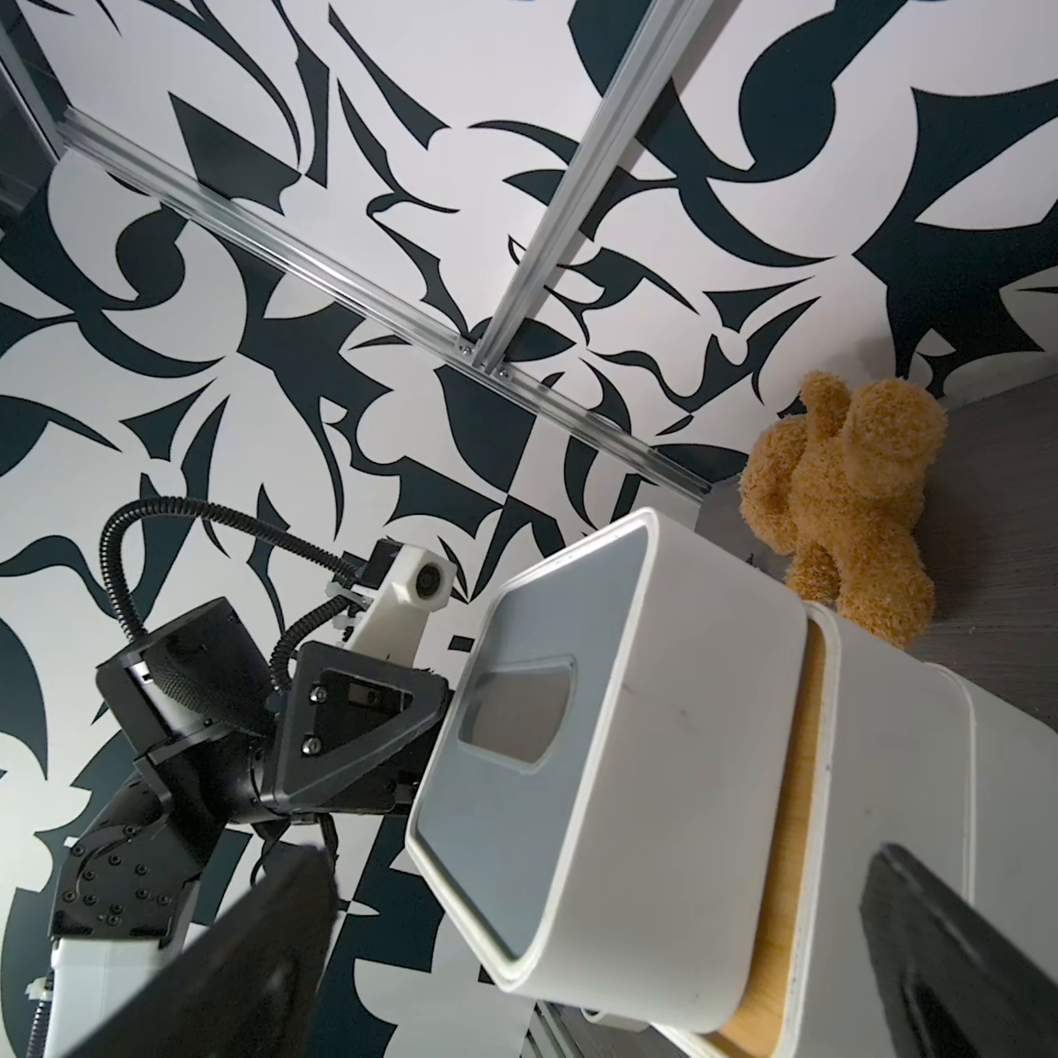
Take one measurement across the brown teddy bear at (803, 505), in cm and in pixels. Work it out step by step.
Actual size ≈ 18.3 cm
Edges: (741, 502), (920, 513)
Size in the image = √((920 − 741)² + (513 − 502)²) = 179 px
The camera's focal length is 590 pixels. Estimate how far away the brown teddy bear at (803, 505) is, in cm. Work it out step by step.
Depth = focal length × actual size / size in the image = 590 × 18.3 / 179 = 60.3 cm
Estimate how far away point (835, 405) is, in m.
0.575
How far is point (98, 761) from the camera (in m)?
0.644
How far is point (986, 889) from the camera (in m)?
0.178
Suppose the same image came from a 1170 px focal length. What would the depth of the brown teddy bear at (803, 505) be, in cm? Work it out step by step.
Depth = focal length × actual size / size in the image = 1170 × 18.3 / 179 = 119.6 cm
